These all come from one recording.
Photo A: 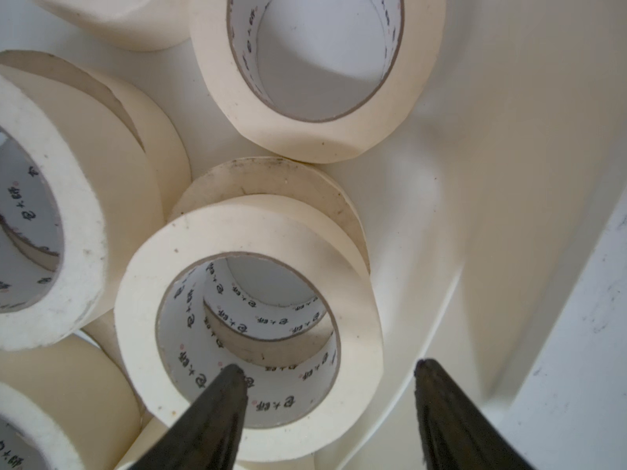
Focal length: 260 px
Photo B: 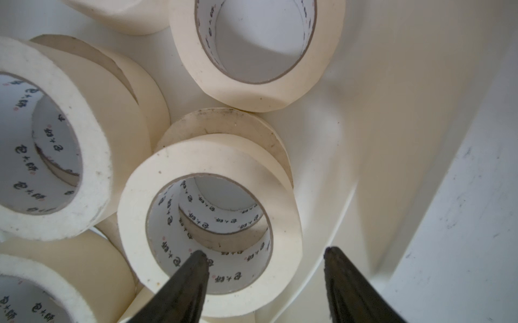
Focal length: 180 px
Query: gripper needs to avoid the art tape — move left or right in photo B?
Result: Right.
